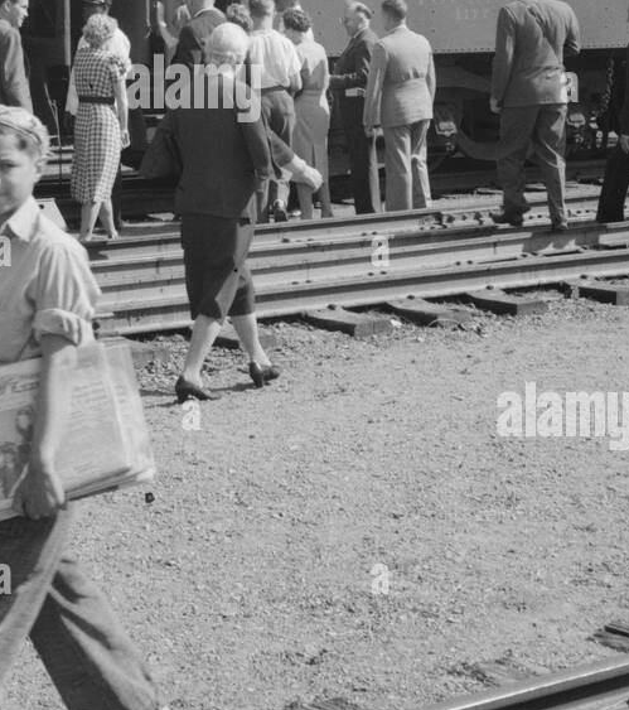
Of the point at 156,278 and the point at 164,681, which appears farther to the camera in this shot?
the point at 156,278

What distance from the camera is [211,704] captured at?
17.1 feet

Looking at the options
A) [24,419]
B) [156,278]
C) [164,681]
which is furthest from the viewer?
[156,278]

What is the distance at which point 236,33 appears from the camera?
873 cm

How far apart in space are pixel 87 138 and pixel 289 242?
149 cm

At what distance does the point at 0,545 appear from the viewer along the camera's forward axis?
4489 millimetres

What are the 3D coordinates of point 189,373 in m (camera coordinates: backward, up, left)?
(-8.70, -0.08, 0.56)

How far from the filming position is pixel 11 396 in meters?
4.42

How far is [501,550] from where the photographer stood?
6.71 metres

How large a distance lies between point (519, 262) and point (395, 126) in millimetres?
2603

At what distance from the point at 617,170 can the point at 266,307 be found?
3.54 meters

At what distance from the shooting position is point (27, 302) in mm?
4429

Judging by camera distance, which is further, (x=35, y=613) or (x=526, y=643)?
(x=526, y=643)

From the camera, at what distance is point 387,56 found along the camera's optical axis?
44.9ft

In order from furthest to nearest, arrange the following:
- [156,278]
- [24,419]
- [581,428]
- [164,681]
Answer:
[156,278] → [581,428] → [164,681] → [24,419]

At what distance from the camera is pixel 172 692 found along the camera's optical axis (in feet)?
17.4

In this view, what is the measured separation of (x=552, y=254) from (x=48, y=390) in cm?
822

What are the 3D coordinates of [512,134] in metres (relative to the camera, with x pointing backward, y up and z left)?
(-13.25, 1.50, -1.35)

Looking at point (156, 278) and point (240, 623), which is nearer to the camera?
point (240, 623)

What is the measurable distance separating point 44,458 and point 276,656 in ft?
4.73

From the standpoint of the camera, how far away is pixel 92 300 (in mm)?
4520

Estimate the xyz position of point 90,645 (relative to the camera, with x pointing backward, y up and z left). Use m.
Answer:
(-4.75, -0.70, 0.54)

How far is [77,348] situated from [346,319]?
602cm
